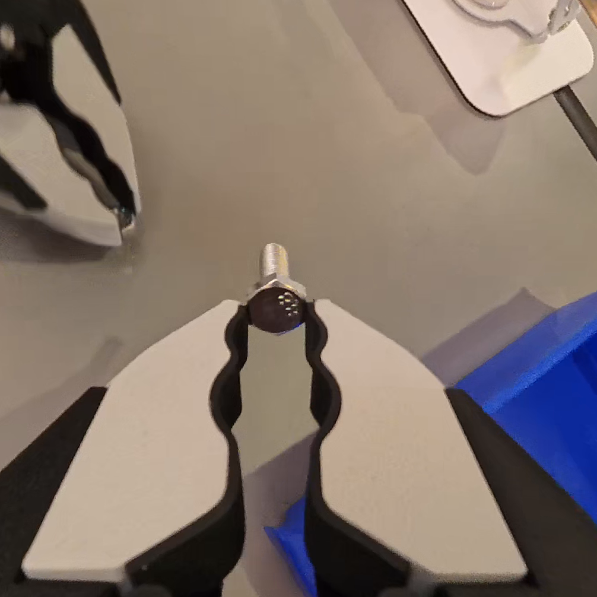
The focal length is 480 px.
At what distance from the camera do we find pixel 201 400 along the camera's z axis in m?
0.089

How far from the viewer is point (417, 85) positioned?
400 mm

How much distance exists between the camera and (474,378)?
11.95 inches

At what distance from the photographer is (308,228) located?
33.0 centimetres

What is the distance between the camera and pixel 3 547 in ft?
0.198

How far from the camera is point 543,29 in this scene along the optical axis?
45.1 cm

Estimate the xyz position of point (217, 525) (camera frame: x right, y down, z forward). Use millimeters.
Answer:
(-12, 33, 66)

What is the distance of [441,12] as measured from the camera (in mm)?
427

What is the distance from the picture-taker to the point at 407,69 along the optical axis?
1.318ft

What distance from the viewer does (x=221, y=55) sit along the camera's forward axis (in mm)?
347

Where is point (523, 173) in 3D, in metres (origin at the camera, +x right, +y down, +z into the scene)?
(0.182, -0.098, 0.411)

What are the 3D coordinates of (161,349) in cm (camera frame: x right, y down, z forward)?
(-3.0, 1.2, 10.3)
